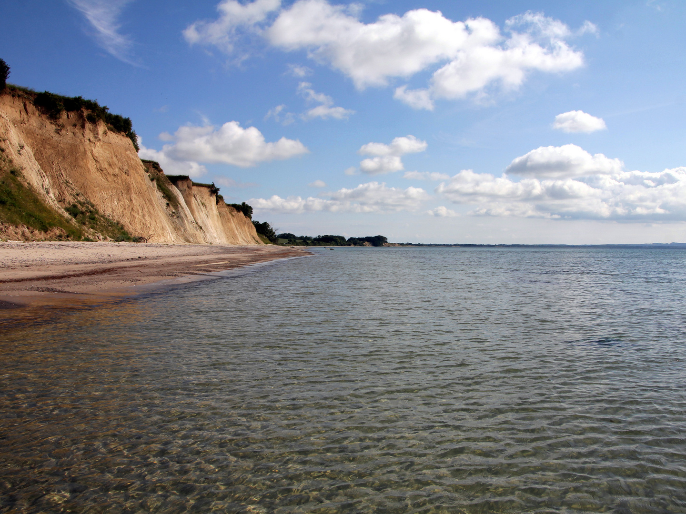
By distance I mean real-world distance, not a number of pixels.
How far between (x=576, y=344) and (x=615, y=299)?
10815 millimetres

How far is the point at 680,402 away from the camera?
5633 mm

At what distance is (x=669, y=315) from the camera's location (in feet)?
44.0

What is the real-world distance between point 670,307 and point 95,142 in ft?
159

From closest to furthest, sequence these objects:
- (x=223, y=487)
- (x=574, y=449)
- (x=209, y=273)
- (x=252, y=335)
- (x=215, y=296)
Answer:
(x=223, y=487), (x=574, y=449), (x=252, y=335), (x=215, y=296), (x=209, y=273)

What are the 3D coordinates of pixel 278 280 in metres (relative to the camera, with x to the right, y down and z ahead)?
(-3.61, 1.31, 22.94)

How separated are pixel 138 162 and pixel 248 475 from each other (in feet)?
169

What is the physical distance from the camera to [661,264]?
58426mm

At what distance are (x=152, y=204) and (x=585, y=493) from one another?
165 ft

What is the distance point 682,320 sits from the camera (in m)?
12.4

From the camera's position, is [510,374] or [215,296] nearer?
[510,374]

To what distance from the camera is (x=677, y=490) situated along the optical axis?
3.59 metres

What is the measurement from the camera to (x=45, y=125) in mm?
38606

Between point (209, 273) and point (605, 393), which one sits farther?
point (209, 273)

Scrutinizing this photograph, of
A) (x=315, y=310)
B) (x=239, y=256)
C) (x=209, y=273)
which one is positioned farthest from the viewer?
(x=239, y=256)

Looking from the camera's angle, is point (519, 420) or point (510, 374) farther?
point (510, 374)

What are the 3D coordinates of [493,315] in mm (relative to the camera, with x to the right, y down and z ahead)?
(4621, 1813, 12434)

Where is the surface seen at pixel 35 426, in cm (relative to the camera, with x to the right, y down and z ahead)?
(-338, 186, 454)

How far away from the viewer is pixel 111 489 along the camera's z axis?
349 centimetres

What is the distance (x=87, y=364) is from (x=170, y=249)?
3465cm

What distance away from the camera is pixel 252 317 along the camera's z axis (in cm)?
1121

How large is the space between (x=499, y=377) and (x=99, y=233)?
38.4 metres

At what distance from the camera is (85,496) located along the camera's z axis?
3.39m
